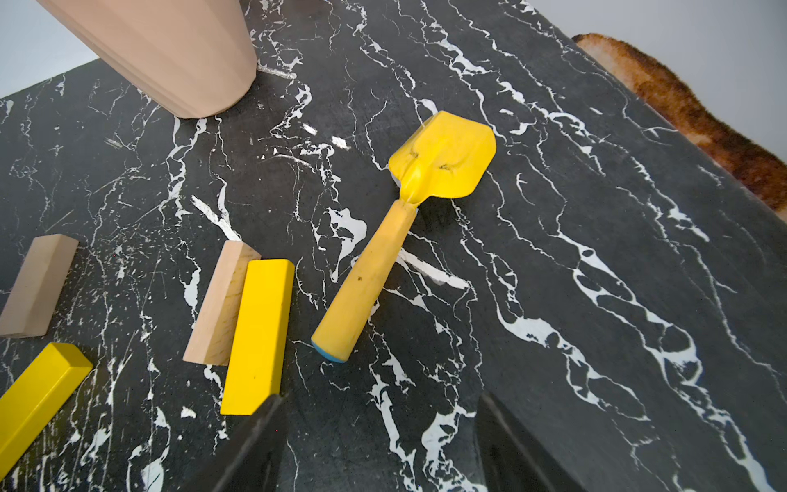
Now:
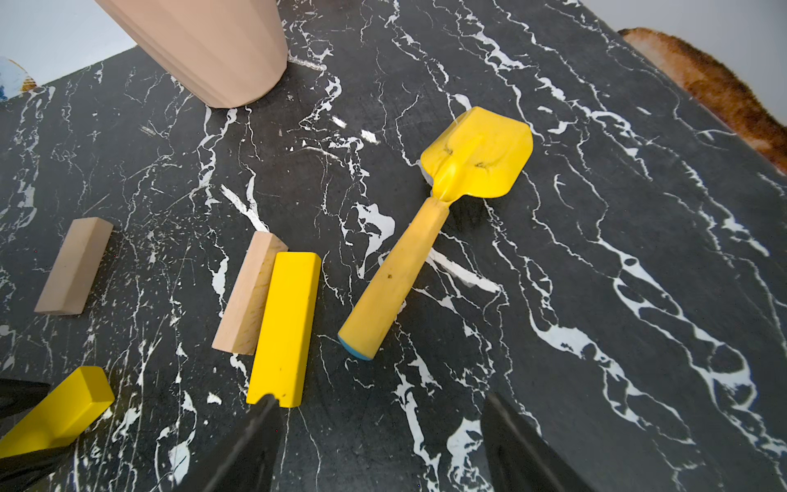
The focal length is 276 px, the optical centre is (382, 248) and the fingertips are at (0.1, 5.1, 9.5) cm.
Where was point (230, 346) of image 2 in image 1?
[202, 357]
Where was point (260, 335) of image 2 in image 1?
[233, 345]
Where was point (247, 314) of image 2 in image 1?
[219, 324]
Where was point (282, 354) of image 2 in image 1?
[256, 362]
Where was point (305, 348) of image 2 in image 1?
[280, 355]
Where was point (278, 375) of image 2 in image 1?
[252, 384]
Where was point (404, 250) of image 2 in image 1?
[374, 252]
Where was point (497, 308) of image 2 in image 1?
[466, 303]
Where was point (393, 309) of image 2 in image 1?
[365, 311]
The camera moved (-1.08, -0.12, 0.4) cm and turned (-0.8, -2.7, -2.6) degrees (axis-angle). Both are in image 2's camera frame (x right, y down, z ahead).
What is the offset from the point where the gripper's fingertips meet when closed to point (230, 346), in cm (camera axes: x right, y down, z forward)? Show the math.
In image 1: (202, 357)
Lens distortion: small
With the camera's turn undone = (202, 357) rotated by (0.8, 2.7, 2.6) degrees = (216, 342)
Shift in x = 216 - 230 = -14 px
Pixels from centre = 216 - 382 = -166 px
Depth = (focal length * move right - pixels from centre * move ahead) / shift = (276 * (-1.08) - (-166) * 0.4) / (-14) = (-298.08 - (-66.4)) / (-14) = -231.68 / (-14) = 16.5 cm
Right of the camera ~ -9.0 cm
Down from the camera ~ 5.5 cm
Offset = (right, down, depth) - fingertips = (-9.0, 5.5, 16.5) - (0.1, 5.1, 9.5) = (-9.1, 0.4, 7.0) cm
Between the fingers? no
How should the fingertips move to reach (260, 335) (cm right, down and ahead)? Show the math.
In image 1: (233, 345)
Lens distortion: small
With the camera's turn undone = (233, 345) rotated by (0.8, 2.7, 2.6) degrees = (246, 332)
Shift in x = 246 - 260 = -14 px
Pixels from centre = 246 - 382 = -136 px
Depth = (focal length * move right - pixels from centre * move ahead) / shift = (276 * (-1.08) - (-136) * 0.4) / (-14) = (-298.08 - (-54.4)) / (-14) = -243.68 / (-14) = 17.4 cm
Right of the camera ~ -7.7 cm
Down from the camera ~ 5.1 cm
Offset = (right, down, depth) - fingertips = (-7.7, 5.1, 17.4) - (0.1, 5.1, 9.5) = (-7.8, 0.0, 7.9) cm
Between the fingers? no
